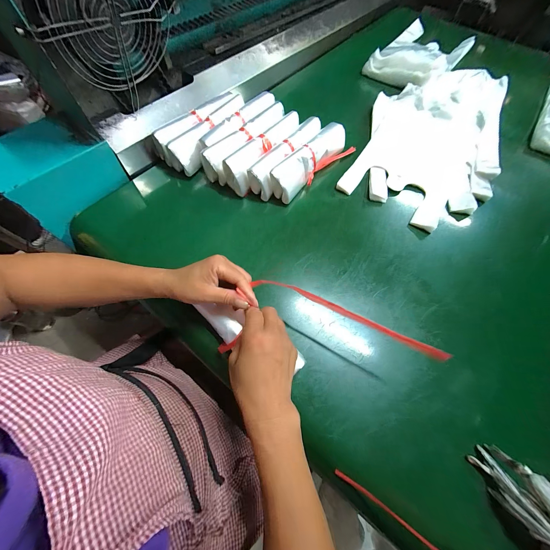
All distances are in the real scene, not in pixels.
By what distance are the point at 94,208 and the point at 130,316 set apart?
712 millimetres

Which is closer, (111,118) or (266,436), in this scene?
(266,436)

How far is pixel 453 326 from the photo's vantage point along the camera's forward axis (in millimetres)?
362

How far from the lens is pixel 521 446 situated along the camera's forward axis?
0.296 metres

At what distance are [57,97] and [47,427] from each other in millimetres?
504

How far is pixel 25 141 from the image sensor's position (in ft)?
1.255

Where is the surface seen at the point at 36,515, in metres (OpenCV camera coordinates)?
(-0.150, 0.152, 0.147)

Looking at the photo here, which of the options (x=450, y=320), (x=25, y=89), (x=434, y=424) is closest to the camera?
(x=434, y=424)

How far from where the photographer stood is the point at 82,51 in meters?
0.317

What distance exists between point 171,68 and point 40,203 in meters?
0.366

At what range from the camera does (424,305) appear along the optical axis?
37.2 cm

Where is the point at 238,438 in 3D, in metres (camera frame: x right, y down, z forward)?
(-0.061, 0.278, 0.393)

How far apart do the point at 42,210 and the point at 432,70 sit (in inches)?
34.79

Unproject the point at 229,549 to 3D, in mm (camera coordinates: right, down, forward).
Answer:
(-60, 361, 306)

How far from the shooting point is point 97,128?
1.309 ft

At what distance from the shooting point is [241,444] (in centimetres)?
38.8

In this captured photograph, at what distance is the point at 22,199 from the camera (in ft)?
1.165

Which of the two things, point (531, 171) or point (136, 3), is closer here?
point (136, 3)

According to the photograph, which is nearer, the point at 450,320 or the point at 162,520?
the point at 162,520

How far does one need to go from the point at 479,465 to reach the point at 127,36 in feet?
2.428

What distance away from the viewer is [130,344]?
1.482ft

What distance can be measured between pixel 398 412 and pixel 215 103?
0.644 meters

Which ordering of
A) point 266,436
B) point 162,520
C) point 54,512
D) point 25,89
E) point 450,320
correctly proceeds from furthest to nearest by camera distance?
point 25,89 > point 450,320 > point 266,436 > point 162,520 > point 54,512
